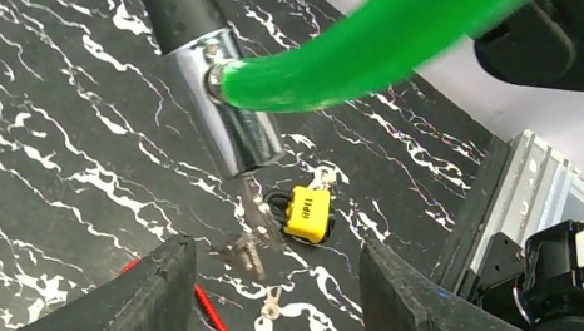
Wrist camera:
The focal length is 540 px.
The distance from the camera to pixel (540, 258) comes out to 47.5 cm.
Of pixel (312, 172) and pixel (236, 59), the one nearer the lens is pixel (236, 59).
The distance of pixel (312, 172) from pixel (104, 1) is about 28.1 cm.
